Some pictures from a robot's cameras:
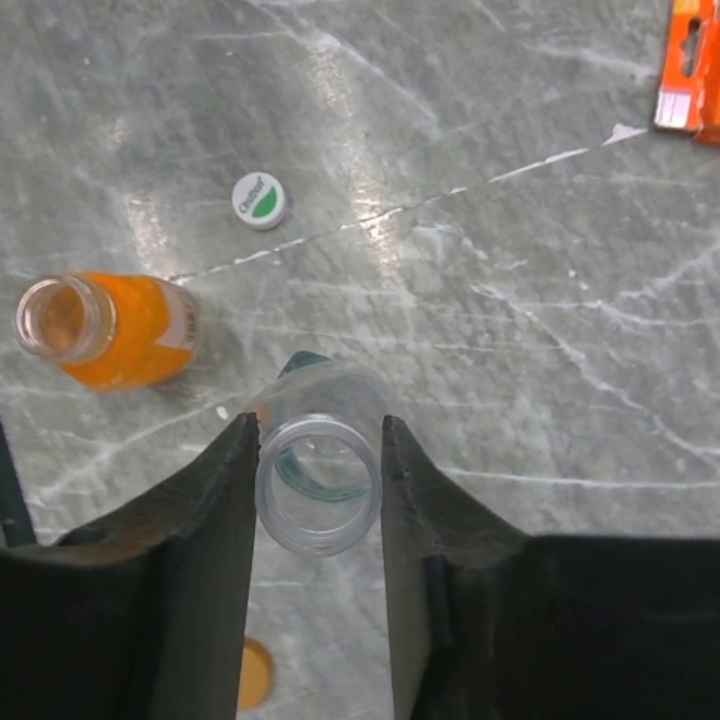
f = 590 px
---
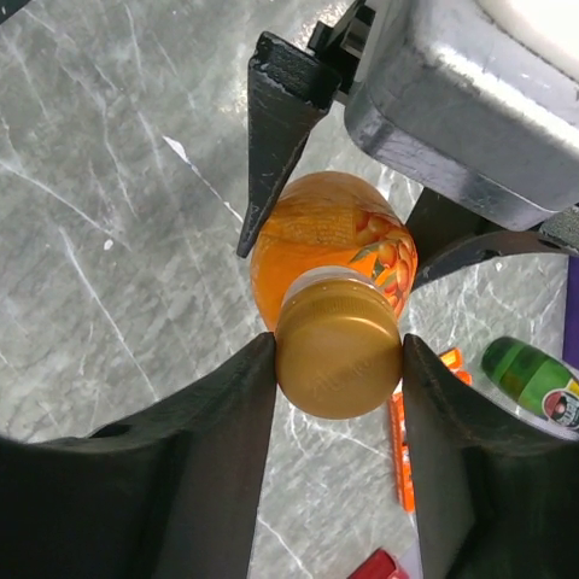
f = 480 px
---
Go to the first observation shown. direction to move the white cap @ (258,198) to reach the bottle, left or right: left
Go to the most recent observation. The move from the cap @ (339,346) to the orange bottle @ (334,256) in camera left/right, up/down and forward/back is 2 mm left, 28 mm up and 24 mm forward.
